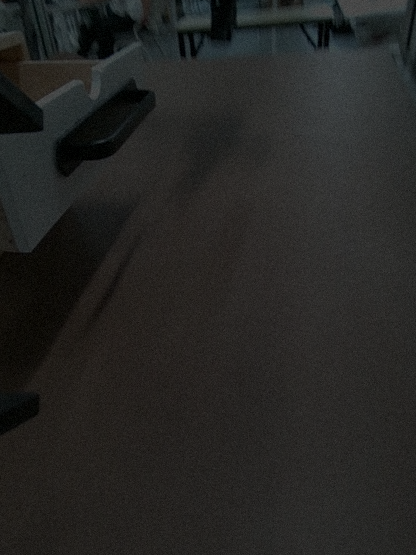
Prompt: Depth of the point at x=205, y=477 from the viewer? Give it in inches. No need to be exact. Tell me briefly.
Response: The camera is 10 inches from the point at x=205, y=477.

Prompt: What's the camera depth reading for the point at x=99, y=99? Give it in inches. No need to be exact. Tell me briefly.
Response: Looks like 15 inches.

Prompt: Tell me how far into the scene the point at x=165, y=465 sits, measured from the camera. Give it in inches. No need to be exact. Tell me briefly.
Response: That's 11 inches.

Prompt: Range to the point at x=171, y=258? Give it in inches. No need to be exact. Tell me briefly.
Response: Close to 19 inches.

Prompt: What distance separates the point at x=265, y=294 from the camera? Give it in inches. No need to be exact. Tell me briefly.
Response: That's 16 inches.

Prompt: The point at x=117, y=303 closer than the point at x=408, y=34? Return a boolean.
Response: True

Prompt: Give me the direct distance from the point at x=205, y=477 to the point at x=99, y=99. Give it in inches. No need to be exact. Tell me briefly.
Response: About 12 inches apart.

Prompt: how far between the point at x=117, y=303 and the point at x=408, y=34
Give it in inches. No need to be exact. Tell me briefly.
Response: My estimate is 54 inches.

